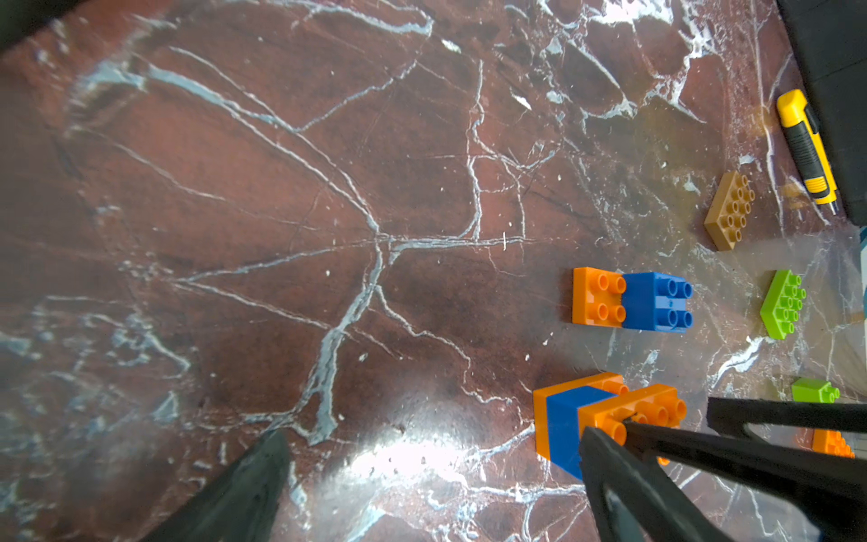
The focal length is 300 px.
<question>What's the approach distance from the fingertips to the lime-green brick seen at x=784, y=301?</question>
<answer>185mm or so.</answer>
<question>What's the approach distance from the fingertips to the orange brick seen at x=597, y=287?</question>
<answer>90mm or so.</answer>
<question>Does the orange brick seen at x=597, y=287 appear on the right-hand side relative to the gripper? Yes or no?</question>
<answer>yes</answer>
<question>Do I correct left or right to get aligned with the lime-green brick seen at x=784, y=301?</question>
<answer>I'm going with right.</answer>
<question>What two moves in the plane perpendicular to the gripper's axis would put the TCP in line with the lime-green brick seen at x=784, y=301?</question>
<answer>It's 341mm right and 69mm down.</answer>
